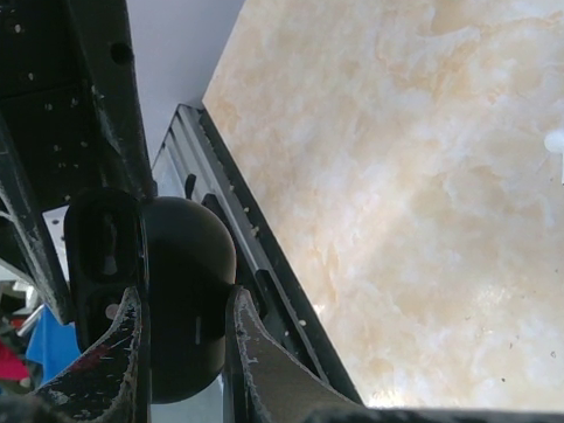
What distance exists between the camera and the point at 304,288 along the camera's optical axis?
46.6 cm

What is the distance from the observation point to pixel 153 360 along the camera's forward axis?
88 millimetres

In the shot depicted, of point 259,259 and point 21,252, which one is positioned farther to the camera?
point 259,259

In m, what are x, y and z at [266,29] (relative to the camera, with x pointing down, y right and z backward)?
(-0.209, -0.020, -0.591)

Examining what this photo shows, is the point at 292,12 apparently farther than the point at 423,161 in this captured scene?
Yes

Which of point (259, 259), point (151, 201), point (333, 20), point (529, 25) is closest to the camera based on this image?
point (151, 201)

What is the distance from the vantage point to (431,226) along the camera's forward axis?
0.36 m

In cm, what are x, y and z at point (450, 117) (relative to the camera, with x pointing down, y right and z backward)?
(-6.4, 11.3, -36.6)

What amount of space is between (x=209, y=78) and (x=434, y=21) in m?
0.44

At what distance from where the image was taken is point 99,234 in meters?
0.14

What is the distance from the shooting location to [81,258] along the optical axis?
5.35 inches

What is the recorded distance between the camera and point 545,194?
30.5 centimetres

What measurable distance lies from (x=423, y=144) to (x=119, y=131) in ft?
0.87

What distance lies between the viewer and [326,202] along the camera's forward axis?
0.46 m

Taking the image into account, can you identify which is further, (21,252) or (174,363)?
(21,252)

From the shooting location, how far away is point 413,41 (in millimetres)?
403

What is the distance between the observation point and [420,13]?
40.2 centimetres

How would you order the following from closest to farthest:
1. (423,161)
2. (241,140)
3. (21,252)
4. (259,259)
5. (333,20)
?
(21,252) < (423,161) < (333,20) < (259,259) < (241,140)

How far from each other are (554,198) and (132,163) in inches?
9.49

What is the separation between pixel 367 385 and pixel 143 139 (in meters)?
0.29

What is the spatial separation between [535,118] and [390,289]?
146 millimetres

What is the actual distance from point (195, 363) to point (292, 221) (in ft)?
1.19

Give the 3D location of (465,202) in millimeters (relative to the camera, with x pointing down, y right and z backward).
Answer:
(-5, 116, -346)
